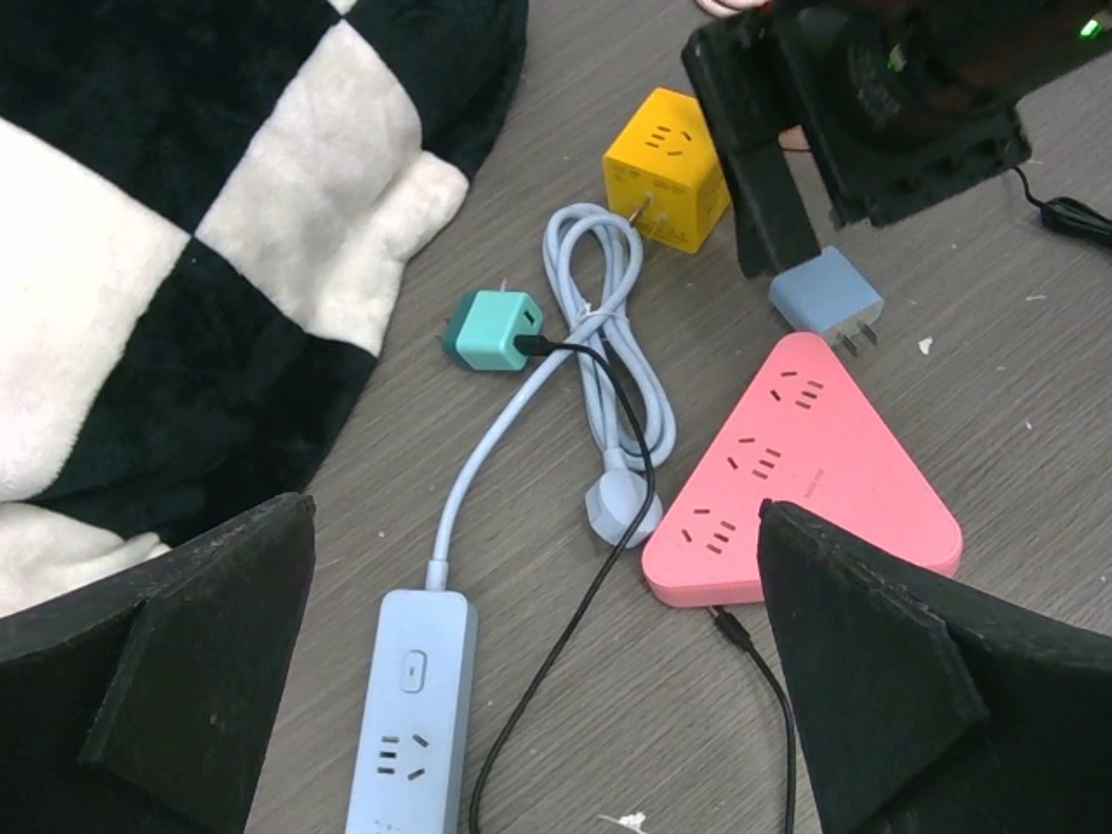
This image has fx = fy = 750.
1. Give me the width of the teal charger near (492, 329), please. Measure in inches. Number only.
2.0
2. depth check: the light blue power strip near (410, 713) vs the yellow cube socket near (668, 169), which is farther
yellow cube socket
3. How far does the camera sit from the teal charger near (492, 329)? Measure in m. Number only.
0.409
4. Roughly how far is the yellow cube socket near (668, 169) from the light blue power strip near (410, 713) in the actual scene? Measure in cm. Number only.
30.2
